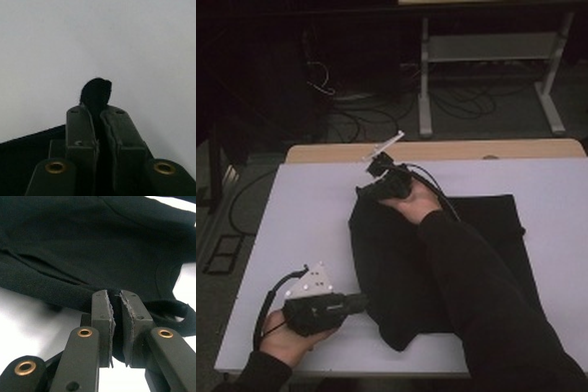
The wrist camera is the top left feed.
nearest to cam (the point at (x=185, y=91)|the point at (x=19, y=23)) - The point at (x=185, y=91)
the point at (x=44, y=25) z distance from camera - 230 mm
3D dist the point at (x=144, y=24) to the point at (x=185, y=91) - 72 mm
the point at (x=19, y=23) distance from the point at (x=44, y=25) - 24 mm
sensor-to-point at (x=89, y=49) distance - 216 mm
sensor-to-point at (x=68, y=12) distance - 238 mm
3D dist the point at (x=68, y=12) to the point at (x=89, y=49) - 49 mm
